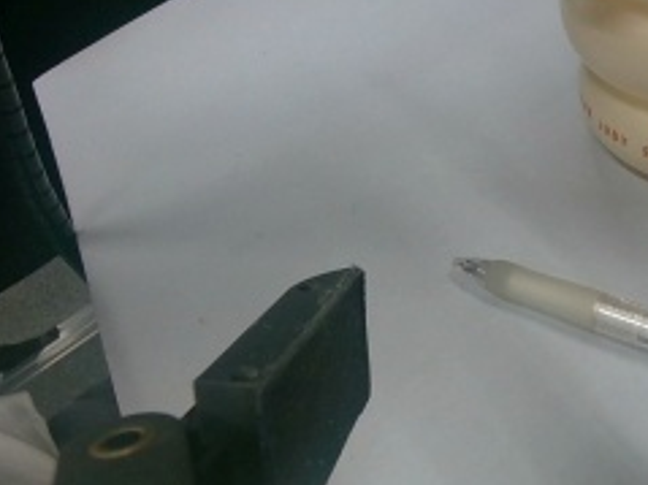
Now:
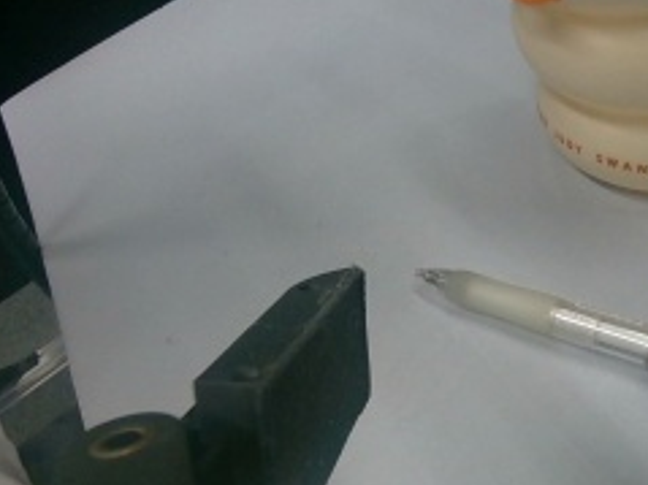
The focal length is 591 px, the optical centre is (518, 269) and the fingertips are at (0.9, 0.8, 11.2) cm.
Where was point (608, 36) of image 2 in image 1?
out of view
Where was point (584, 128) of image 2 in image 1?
[630, 119]
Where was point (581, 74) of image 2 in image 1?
[631, 63]
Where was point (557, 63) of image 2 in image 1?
[606, 51]
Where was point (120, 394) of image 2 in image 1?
[152, 372]
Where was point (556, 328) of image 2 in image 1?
[599, 323]
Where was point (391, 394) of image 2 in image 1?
[424, 385]
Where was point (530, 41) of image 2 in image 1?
[579, 30]
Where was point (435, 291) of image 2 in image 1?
[473, 280]
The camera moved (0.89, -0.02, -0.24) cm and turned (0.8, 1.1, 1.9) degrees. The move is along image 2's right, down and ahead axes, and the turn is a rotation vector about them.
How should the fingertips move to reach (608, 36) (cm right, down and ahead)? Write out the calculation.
Same point in image 1: out of view, so can't triangulate
Estimated depth ≈ 15.0 cm
Right of the camera = (x − centre x) × depth / focal length = (608 − 518) × 15.0 / 591 = 2.3 cm
Down from the camera = (y − centre y) × depth / focal length = (36 − 269) × 15.0 / 591 = -5.9 cm
From the fingertips = (right, down, depth) − fingertips = (2.3, -5.9, 15.0) − (0.9, 0.8, 11.2) = (1.4, -6.7, 3.8) cm
Would the fingertips close on that exact spot? no
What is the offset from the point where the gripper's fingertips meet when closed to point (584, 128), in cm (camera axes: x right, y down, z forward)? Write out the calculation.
Same point in image 1: (630, 119)
Lens distortion: small
Corrected for the turn = (630, 119) rotated by (-0.8, -1.1, -1.9) degrees = (613, 125)
Disparity in x = 613 − 584 = 29 px
Pixels from centre = 613 − 518 = 95 px
Depth = (focal length × move right − pixels from centre × move ahead) / disparity = (591 × 0.89 − 95 × (-0.24)) / 29 = (525.99 − (-22.8)) / 29 = 548.79 / 29 = 18.9 cm
Right of the camera = (x − centre x) × depth / focal length = (584 − 518) × 18.9 / 591 = 2.1 cm
Down from the camera = (y − centre y) × depth / focal length = (128 − 269) × 18.9 / 591 = -4.5 cm
From the fingertips = (right, down, depth) − fingertips = (2.1, -4.5, 18.9) − (0.9, 0.8, 11.2) = (1.2, -5.3, 7.7) cm
Would the fingertips close on that exact spot? no
